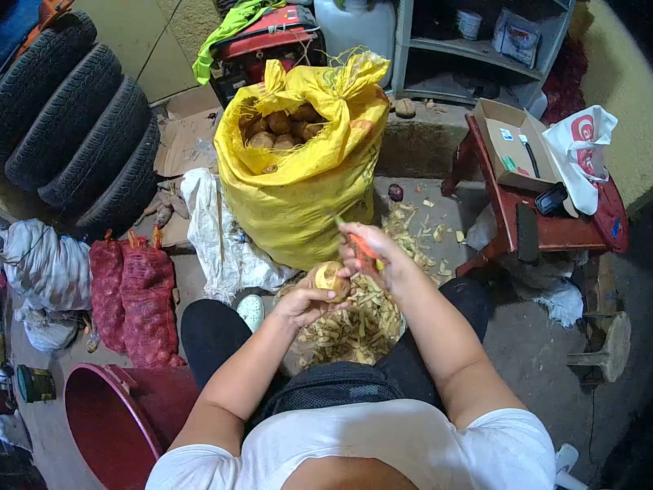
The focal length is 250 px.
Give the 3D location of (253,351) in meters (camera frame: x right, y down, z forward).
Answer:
(-0.113, 0.169, 0.361)

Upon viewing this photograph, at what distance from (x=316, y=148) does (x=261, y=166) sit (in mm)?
144

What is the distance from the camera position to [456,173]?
2.996ft

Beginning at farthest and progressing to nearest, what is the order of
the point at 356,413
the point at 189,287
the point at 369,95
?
the point at 189,287, the point at 369,95, the point at 356,413

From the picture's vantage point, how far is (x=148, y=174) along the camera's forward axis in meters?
0.874

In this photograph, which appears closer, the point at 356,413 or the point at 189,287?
the point at 356,413

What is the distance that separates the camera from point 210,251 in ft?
2.322

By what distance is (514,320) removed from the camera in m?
0.779

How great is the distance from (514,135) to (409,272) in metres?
0.652

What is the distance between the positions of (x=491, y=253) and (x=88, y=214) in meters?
1.522

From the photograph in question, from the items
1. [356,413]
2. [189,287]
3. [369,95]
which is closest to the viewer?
[356,413]

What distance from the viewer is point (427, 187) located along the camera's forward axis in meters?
1.000

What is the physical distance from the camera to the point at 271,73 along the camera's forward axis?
1.758 feet

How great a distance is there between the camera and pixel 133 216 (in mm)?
909

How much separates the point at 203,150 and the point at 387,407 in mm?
1143

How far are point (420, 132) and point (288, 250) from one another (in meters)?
0.594

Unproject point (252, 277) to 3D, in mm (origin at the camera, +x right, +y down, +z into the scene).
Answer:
(-245, 107, 803)

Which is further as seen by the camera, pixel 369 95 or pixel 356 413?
pixel 369 95

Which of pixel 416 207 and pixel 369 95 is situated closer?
pixel 369 95

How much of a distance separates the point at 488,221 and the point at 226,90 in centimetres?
103.3

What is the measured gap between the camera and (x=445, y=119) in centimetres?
71.8

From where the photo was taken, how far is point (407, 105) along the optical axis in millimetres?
696

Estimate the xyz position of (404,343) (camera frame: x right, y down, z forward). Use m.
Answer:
(0.170, 0.208, 0.491)
